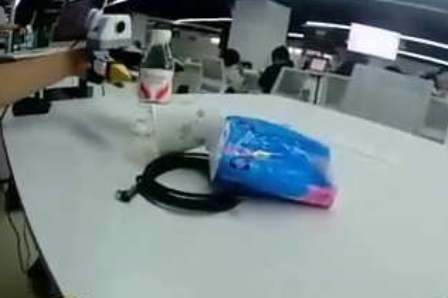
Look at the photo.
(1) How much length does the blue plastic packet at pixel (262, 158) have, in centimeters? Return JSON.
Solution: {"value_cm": 12.9}
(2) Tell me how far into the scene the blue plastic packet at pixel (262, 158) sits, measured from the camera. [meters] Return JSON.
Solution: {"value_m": 0.314}
